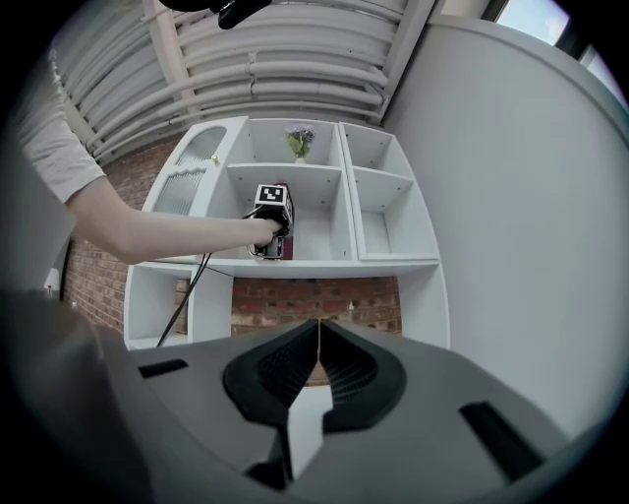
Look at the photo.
Q: Need depth of the spot at pixel (314,191) from the camera.
1. 55 cm
2. 81 cm
A: 1
Q: nearer the camera? the spot at pixel (264,225) or the flowers located at (300,141)
1. the flowers located at (300,141)
2. the spot at pixel (264,225)
A: 2
Q: need distance the flowers located at (300,141) to the spot at pixel (425,173)
1. 28 cm
2. 75 cm
3. 46 cm
4. 123 cm
A: 2
Q: Guess how far the spot at pixel (447,193) is from the lens.
1. 58 cm
2. 41 cm
3. 20 cm
4. 29 cm
A: 1
Q: From this vantage point, how far off is the spot at pixel (349,294)?
1. 30 cm
2. 63 cm
3. 14 cm
4. 6 cm
A: 2
Q: Along the viewing direction, how far away is the spot at pixel (303,191)?
1. 91 cm
2. 55 cm
A: 2
Q: depth check: the spot at pixel (373,133) vs the spot at pixel (425,173), which is farther
1. the spot at pixel (373,133)
2. the spot at pixel (425,173)
A: 2
